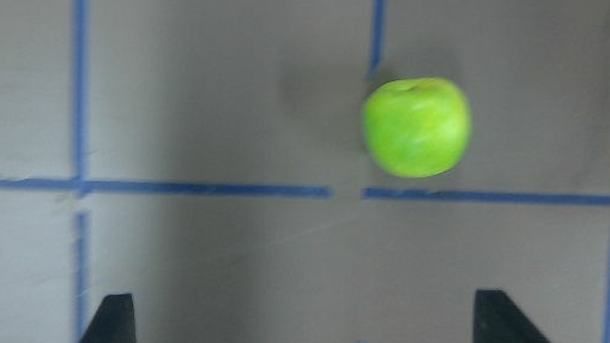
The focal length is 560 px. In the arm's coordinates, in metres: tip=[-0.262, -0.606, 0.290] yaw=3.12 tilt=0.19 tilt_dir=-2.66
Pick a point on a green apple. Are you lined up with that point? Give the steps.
Green apple: pixel (415, 119)
Where the gripper would land: (215, 166)
Error right in the picture ≈ 0.143 m
Error up in the picture ≈ 0.038 m
Picture right, in the arm's axes = (cos(yaw), sin(yaw)) = (cos(3.12), sin(3.12)) = (-1.000, 0.022)
Picture up, in the arm's axes = (-sin(yaw), cos(yaw)) = (-0.022, -1.000)
Move = error right * picture right + error up * picture up = 0.143 * (-1.000, 0.022) + 0.038 * (-0.022, -1.000) = (-0.144, -0.035) m
New position = tip + move = (-0.262, -0.606) + (-0.144, -0.035) = (-0.406, -0.641) m
Length of the move = sqrt((-0.144)^2 + (-0.035)^2) = 0.148 m
Lined up (within 0.02 m)? 0.148 >= 0.02, so no
